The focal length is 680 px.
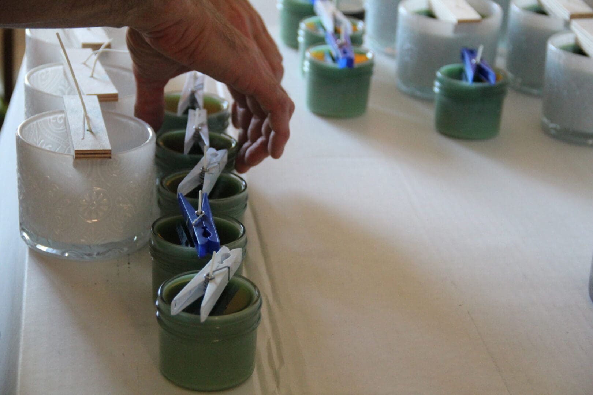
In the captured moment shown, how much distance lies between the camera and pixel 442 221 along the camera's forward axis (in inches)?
30.8

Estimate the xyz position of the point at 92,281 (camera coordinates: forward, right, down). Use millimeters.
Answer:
(625, -187, 77)

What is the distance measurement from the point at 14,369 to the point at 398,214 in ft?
1.44

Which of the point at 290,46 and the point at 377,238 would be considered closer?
the point at 377,238

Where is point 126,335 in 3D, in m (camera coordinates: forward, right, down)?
(0.56, -0.14, 0.11)

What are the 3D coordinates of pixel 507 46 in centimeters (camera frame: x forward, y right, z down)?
(115, 35, -25)

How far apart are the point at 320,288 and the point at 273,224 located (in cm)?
13

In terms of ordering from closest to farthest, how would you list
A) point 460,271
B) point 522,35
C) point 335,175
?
point 460,271, point 335,175, point 522,35

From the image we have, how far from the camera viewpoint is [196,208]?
2.04 ft

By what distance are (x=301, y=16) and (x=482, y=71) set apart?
401 mm

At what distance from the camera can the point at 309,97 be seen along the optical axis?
103cm

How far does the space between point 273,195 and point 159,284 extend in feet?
0.86

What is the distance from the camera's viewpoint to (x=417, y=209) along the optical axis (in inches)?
31.6

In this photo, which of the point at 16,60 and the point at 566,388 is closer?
the point at 566,388

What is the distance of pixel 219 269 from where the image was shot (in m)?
0.51

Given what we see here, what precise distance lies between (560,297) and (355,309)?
206mm

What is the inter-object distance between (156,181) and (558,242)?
0.45m

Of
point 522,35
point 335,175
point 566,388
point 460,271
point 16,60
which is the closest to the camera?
point 566,388

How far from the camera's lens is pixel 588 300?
0.66 m

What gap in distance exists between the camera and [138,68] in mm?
741

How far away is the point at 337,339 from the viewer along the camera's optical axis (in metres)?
0.58

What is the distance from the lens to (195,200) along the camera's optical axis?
2.05ft

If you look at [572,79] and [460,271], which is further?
[572,79]
